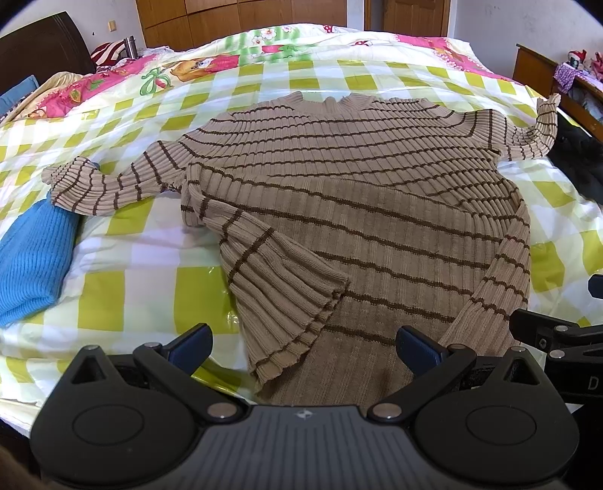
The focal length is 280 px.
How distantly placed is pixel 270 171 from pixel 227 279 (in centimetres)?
13.9

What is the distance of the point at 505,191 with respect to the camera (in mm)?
253

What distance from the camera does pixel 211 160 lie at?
306 mm

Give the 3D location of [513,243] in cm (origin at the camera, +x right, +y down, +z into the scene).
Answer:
(18.8, -1.7, 20.2)

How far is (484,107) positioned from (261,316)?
559mm

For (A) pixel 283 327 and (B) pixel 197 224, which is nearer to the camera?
(A) pixel 283 327

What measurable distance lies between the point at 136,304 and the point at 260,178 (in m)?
0.158

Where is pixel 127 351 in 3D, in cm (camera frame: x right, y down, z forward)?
(-14.3, 7.2, 18.7)

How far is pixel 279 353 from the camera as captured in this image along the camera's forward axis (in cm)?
17.1

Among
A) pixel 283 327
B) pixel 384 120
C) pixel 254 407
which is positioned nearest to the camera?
pixel 254 407

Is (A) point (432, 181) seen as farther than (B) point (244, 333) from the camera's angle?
Yes

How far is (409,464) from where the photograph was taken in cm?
4.2

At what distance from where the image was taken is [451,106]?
15.68 inches

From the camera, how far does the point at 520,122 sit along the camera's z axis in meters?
0.395

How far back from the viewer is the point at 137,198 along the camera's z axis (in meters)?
0.277

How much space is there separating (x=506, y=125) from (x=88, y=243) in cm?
57.7

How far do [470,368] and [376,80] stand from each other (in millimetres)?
556

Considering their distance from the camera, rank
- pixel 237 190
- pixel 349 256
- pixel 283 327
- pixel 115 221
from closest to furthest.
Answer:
pixel 283 327, pixel 349 256, pixel 237 190, pixel 115 221

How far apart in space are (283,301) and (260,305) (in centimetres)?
1.6

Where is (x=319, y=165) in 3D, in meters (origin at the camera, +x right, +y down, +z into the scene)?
(0.016, -0.105, 0.294)

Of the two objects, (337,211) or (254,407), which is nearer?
(254,407)

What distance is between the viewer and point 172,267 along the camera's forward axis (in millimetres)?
223

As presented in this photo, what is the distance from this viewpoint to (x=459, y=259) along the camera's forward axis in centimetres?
20.9
